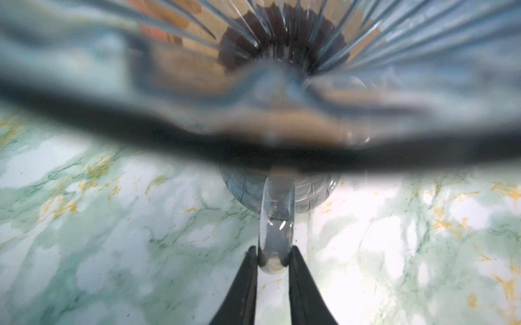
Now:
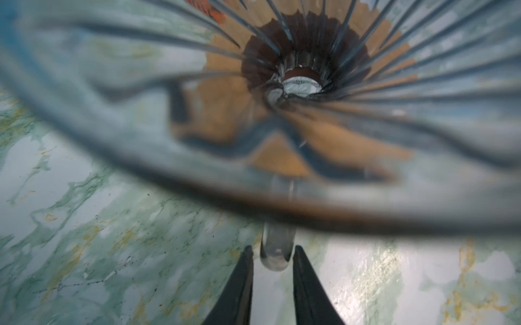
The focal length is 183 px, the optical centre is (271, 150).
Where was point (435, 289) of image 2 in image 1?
out of view
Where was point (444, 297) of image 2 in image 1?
out of view
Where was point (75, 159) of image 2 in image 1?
out of view
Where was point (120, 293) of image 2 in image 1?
out of view
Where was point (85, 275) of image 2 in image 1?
out of view
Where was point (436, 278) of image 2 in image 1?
out of view
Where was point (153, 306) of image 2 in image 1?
out of view
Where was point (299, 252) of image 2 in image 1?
on the gripper
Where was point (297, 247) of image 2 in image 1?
on the gripper
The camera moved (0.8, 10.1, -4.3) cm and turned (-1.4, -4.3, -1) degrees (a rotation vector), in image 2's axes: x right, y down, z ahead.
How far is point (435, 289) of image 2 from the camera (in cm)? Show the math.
In image 1: out of view, so can't triangulate
Depth by eye: about 14.0 cm
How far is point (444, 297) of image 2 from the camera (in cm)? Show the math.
In image 1: out of view, so can't triangulate
Depth by eye: about 13.8 cm
